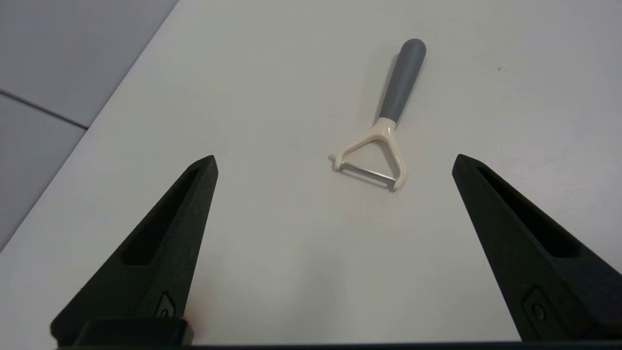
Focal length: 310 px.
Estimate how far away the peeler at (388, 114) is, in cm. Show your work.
True size ≈ 13.4 cm
Edges: (367, 175), (414, 39)
Size in pixels = sqrt((414 - 367)^2 + (175 - 39)^2) = 144 px
Depth = focal length * true size / size in pixels = 310 * 13.4 / 144 = 28.8 cm
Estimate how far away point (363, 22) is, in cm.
33.4
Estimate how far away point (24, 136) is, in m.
0.335
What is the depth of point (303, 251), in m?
0.292
